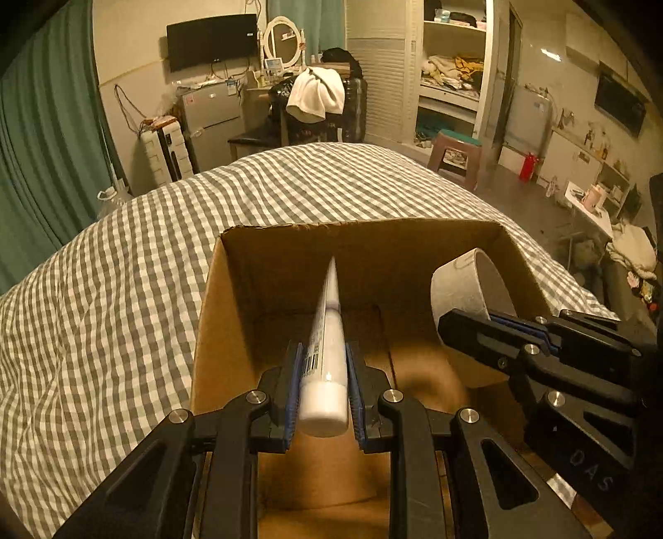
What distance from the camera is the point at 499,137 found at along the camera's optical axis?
200.6 centimetres

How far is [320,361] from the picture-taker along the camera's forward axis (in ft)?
0.320

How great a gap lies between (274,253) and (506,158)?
3.312m

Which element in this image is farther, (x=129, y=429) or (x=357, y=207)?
(x=357, y=207)

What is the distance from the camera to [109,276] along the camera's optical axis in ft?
0.787

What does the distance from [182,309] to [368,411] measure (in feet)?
0.714

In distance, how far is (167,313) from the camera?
0.731ft

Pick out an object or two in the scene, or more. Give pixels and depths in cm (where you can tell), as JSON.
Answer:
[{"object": "open cardboard box", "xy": [231, 270], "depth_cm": 16.2}, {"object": "stool", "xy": [456, 153]}, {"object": "white tube", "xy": [327, 353], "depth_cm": 10.1}]

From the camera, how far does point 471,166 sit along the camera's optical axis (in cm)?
136.5

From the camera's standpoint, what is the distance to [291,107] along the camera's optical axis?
93.2cm

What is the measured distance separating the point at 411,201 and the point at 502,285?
25.6 centimetres

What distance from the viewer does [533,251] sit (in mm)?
295

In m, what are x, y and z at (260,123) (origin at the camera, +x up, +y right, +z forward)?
(1.274, -0.487, 1.701)

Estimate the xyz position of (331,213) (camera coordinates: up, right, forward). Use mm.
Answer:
(94, 13, 333)

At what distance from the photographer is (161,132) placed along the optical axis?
1138 mm

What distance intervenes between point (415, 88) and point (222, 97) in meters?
1.629

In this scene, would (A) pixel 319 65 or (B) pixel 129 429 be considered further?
(A) pixel 319 65

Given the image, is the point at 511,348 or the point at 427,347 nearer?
the point at 511,348
